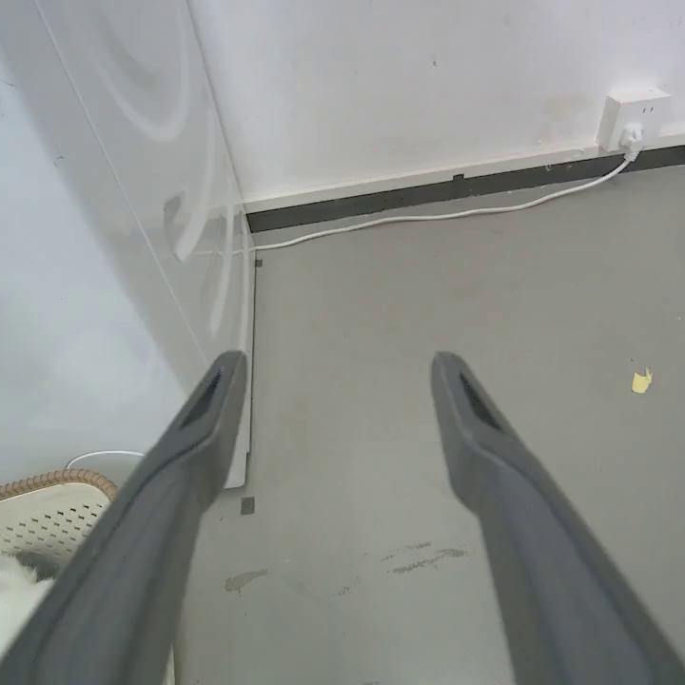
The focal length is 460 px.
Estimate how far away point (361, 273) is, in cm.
79.3
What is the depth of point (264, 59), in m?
0.689
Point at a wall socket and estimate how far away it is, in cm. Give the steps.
Location: (637, 106)
Endpoints: (602, 121), (669, 116)
Size in the image = √((669 - 602)² + (121 - 116)²) = 67 px
True size ≈ 11.5 cm
Distance from the camera = focal length × true size / size in the image = 460 × 11.5 / 67 = 79.0 cm
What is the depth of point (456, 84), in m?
0.739
